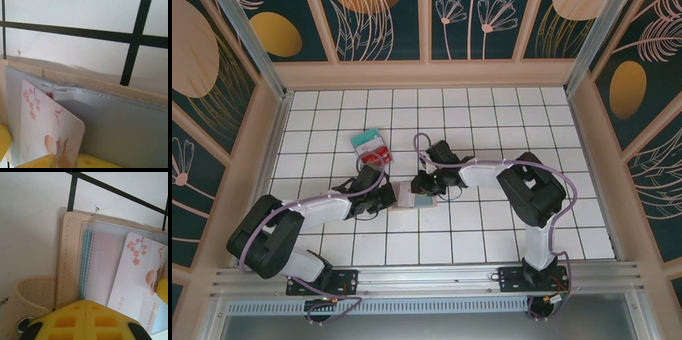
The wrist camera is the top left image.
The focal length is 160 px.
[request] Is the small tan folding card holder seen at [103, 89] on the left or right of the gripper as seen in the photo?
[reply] Right, as far as I can tell.
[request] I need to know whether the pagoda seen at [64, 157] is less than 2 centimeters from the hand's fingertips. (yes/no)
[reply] yes
